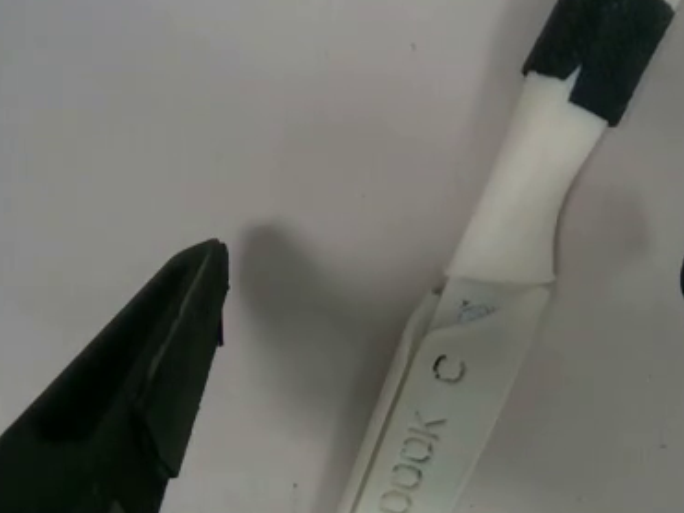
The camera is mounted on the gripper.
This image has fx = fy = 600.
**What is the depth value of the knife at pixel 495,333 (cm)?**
15.3 cm.

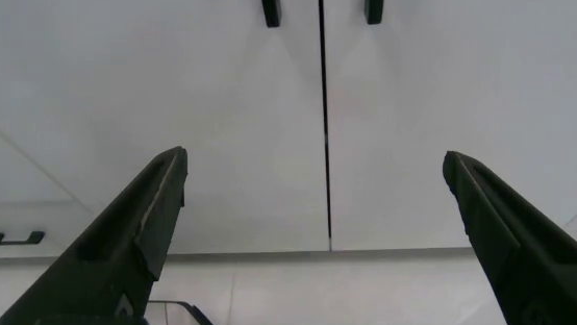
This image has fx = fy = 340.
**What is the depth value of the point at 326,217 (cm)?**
46.2 cm.

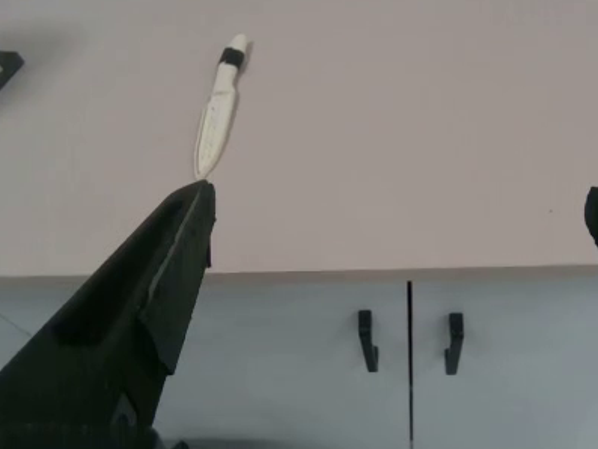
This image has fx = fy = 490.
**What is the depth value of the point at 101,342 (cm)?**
8.5 cm.

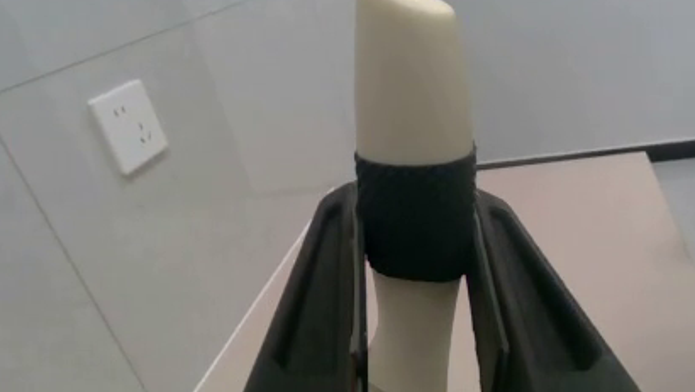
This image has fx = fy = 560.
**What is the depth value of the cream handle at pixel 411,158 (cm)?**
9.9 cm.

